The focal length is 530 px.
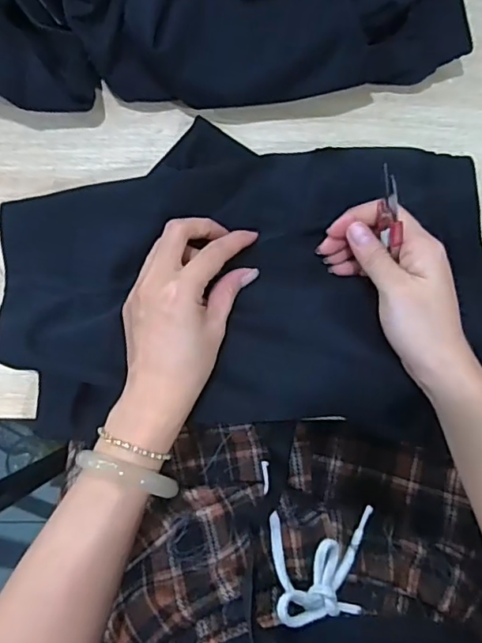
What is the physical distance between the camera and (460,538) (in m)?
0.41

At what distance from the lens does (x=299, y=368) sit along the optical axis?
1.309 feet

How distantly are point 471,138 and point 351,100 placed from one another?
0.10 m

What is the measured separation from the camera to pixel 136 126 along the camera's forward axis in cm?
42.8

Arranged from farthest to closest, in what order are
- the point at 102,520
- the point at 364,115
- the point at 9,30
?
the point at 364,115 → the point at 9,30 → the point at 102,520

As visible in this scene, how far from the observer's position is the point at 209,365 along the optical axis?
371 mm

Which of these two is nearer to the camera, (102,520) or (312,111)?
(102,520)

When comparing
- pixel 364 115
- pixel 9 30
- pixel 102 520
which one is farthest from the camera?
pixel 364 115

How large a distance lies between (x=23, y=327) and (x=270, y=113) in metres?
0.25

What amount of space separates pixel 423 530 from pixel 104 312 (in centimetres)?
30.5

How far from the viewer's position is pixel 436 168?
0.38m

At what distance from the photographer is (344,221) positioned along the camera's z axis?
0.37m

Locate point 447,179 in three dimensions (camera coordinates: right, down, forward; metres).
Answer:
(0.152, -0.105, 0.379)

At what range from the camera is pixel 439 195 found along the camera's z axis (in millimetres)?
381

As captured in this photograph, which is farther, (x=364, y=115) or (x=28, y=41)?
(x=364, y=115)

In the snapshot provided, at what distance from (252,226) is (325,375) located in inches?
4.94

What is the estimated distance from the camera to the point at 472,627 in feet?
1.20

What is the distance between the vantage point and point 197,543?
414 mm

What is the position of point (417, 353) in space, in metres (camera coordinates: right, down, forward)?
(0.114, 0.021, 0.335)

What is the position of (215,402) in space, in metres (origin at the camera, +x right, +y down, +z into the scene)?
(-0.019, 0.060, 0.398)

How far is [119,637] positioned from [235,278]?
0.27 metres

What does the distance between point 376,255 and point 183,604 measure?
272 millimetres

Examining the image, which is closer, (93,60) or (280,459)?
(93,60)
